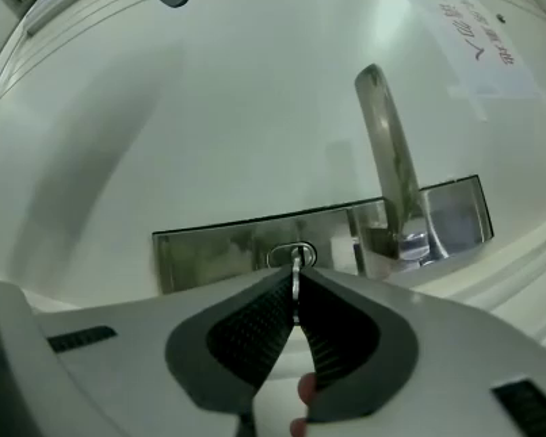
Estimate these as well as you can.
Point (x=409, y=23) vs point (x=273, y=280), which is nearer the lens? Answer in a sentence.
It's point (x=273, y=280).

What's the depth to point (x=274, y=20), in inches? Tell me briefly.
About 7.6 inches from the camera.

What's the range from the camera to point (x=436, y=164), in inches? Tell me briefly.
Looks like 6.6 inches.

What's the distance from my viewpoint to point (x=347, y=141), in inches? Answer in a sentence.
It's roughly 7.1 inches from the lens.

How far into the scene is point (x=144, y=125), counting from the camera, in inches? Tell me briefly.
Maybe 8.2 inches.

